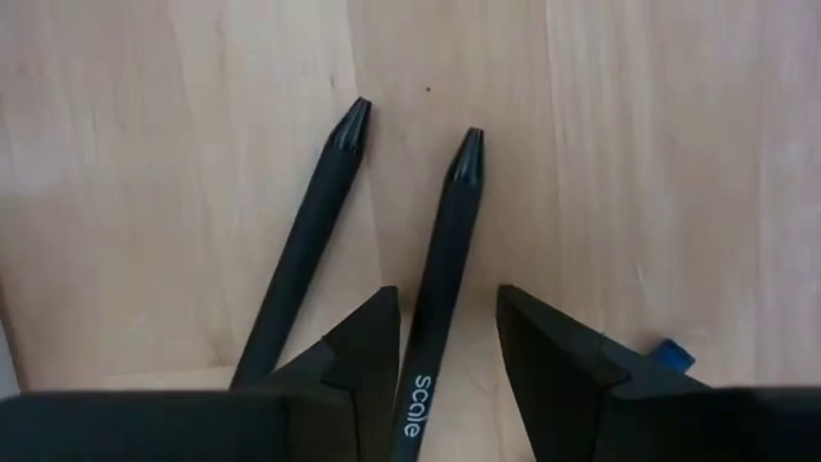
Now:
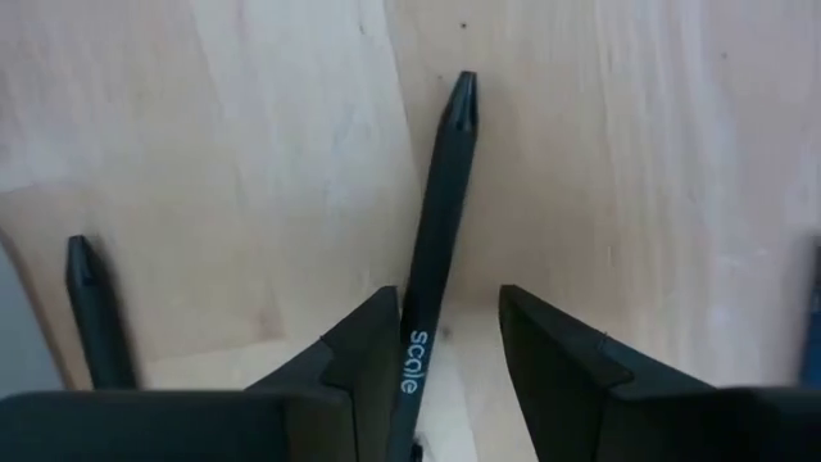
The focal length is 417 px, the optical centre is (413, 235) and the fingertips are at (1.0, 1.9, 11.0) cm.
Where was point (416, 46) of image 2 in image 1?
[382, 104]
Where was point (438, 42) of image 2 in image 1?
[403, 103]
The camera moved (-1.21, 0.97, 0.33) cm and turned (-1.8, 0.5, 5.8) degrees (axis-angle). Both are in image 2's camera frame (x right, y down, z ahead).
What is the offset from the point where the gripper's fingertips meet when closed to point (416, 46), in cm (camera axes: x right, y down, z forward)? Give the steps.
Same point in image 1: (382, 104)
Lens distortion: small
Corrected for the turn = (382, 104) rotated by (1.8, -0.5, -5.8) degrees = (364, 93)
Shift in x = 364 - 416 = -52 px
Pixels from centre = 364 - 413 = -49 px
Depth = (focal length * move right - pixels from centre * move ahead) / shift = (417 * (-1.21) - (-49) * 0.33) / (-52) = (-504.57 - (-16.17)) / (-52) = -488.4 / (-52) = 9.4 cm
Right of the camera = (x - centre x) * depth / focal length = (416 - 413) * 9.4 / 417 = 0.1 cm
Down from the camera = (y - centre y) * depth / focal length = (46 - 235) * 9.4 / 417 = -4.3 cm
From the fingertips = (right, down, depth) - fingertips = (0.1, -4.3, 9.4) - (1.0, 1.9, 11.0) = (-0.9, -6.2, -1.6) cm
Between the fingers? no
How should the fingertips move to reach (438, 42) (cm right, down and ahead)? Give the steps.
Same point in image 1: (403, 103)
Lens distortion: small
Corrected for the turn = (403, 103) rotated by (1.8, -0.5, -5.8) degrees = (385, 90)
Shift in x = 385 - 438 = -53 px
Pixels from centre = 385 - 413 = -28 px
Depth = (focal length * move right - pixels from centre * move ahead) / shift = (417 * (-1.21) - (-28) * 0.33) / (-53) = (-504.57 - (-9.24)) / (-53) = -495.33 / (-53) = 9.3 cm
Right of the camera = (x - centre x) * depth / focal length = (438 - 413) * 9.3 / 417 = 0.6 cm
Down from the camera = (y - centre y) * depth / focal length = (42 - 235) * 9.3 / 417 = -4.3 cm
From the fingertips = (right, down, depth) - fingertips = (0.6, -4.3, 9.3) - (1.0, 1.9, 11.0) = (-0.4, -6.2, -1.7) cm
Between the fingers? no
